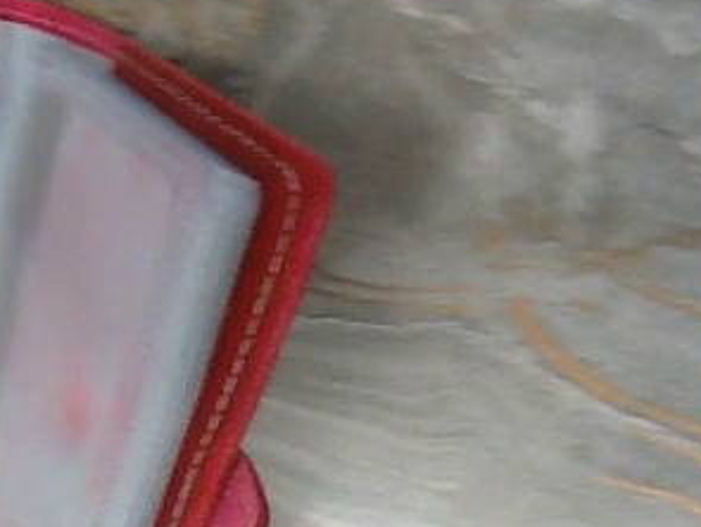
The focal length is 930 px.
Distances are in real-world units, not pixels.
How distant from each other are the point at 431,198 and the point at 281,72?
0.03 meters

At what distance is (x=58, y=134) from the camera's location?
0.14 m

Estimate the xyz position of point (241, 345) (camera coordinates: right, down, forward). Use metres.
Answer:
(-0.014, 0.010, 0.116)

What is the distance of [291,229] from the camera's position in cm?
11.4

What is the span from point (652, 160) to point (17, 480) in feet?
0.35

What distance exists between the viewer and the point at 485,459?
152mm

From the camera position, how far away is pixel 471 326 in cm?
14.8

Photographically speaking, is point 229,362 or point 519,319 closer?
point 229,362

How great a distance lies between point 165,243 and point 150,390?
0.02 metres

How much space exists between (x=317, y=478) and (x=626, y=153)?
2.87 inches

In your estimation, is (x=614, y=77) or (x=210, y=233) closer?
(x=210, y=233)

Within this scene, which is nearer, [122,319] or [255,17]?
[122,319]

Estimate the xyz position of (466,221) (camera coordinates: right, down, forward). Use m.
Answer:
(0.017, -0.006, 0.146)

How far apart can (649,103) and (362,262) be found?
4.7cm

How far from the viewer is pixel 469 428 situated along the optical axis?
0.15 meters

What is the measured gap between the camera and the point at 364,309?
0.15 metres

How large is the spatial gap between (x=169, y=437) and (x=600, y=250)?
0.07 metres

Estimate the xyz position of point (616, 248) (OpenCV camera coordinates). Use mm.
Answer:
(37, -2, 140)

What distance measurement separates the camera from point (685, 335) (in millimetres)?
140

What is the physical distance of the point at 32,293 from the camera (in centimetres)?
14.3

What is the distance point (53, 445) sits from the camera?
0.450 ft
